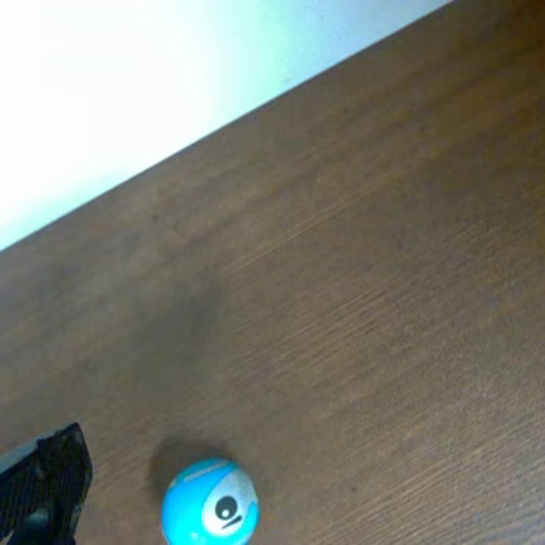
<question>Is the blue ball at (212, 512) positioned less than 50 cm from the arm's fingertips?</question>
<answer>Yes</answer>
